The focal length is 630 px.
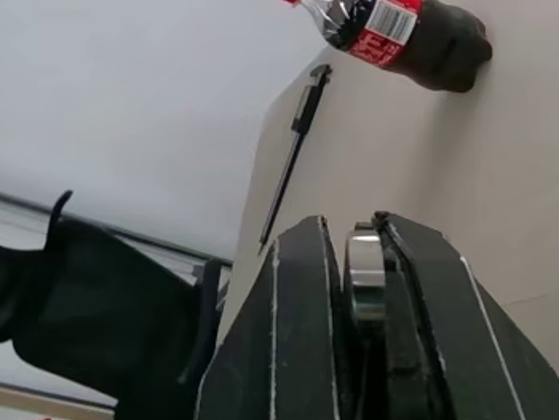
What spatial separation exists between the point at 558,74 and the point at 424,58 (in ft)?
0.295

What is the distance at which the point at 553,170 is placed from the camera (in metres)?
0.334

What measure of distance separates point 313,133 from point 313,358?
66.7cm

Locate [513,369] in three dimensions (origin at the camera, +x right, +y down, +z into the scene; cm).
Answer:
(2.3, 1.6, 6.3)

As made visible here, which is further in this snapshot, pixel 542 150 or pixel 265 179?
pixel 265 179

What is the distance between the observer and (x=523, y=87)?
379 millimetres

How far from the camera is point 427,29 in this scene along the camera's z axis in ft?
1.323

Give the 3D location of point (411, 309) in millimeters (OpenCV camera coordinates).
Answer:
(15, 11, 71)

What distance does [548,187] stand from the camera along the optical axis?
0.333 m

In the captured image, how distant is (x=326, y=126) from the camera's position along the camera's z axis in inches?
27.02

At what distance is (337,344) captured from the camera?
67 mm

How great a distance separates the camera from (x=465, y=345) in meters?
0.064

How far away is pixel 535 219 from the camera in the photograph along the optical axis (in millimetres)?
336

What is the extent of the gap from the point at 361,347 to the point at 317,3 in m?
0.365

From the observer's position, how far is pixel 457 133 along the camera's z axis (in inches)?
17.00

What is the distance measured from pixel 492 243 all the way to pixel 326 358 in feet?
1.060

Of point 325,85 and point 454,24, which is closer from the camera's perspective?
point 454,24

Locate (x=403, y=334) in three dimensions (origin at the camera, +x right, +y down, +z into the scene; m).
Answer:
(0.013, 0.013, 0.067)

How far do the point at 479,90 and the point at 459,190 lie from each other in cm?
7.1

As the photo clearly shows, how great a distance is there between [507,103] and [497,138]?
23 mm
